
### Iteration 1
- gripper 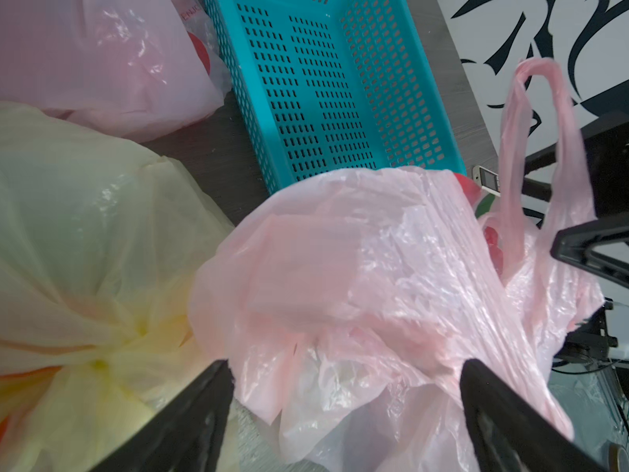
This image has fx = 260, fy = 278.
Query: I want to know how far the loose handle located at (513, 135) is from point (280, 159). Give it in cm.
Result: 15.7

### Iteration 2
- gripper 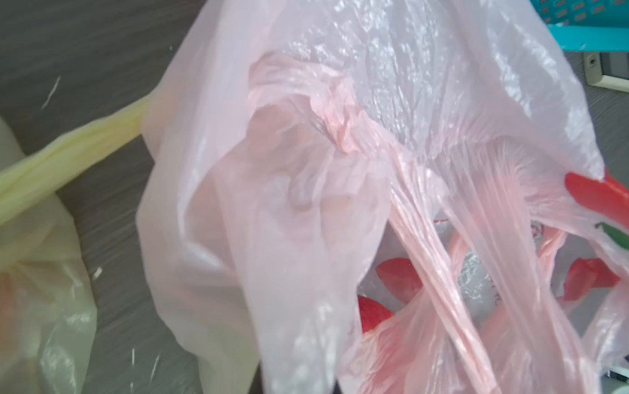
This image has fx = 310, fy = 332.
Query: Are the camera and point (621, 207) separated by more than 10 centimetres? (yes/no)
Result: yes
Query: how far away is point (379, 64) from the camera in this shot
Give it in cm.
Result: 12.8

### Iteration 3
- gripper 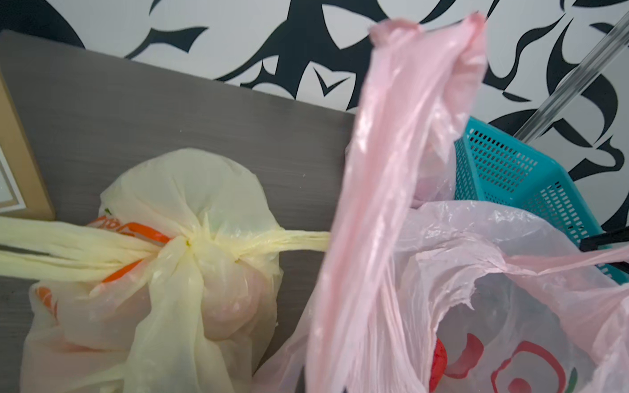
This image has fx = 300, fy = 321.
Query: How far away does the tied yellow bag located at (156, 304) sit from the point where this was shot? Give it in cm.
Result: 18.5
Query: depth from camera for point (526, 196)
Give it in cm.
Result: 66.6
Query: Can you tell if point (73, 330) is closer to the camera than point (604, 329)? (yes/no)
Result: no

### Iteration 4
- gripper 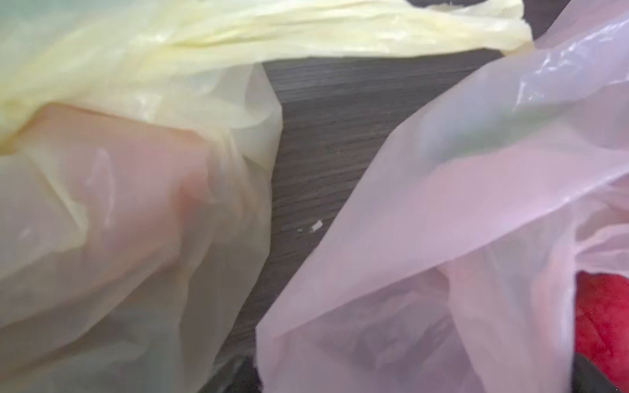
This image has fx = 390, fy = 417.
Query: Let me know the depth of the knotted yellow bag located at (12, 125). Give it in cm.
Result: 10.4
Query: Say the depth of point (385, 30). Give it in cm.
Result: 11.5
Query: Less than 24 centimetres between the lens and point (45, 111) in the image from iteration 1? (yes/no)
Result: yes
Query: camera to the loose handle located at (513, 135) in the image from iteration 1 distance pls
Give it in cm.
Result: 15.9

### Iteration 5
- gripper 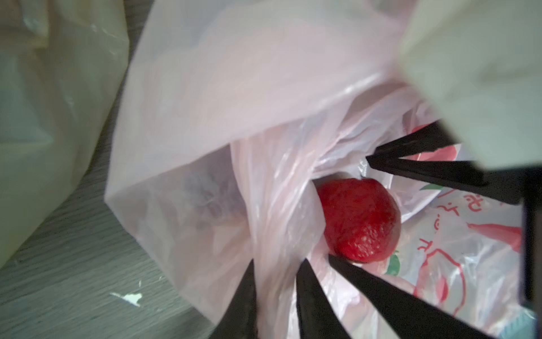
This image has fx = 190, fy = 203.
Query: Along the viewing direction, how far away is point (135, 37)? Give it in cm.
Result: 11.4
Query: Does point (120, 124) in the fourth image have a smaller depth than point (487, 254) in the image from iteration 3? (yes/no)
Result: yes
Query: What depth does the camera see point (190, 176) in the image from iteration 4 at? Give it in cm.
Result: 14.4
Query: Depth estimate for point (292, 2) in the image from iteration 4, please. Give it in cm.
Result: 11.1
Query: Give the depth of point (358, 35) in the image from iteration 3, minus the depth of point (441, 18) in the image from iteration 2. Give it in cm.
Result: 48.1
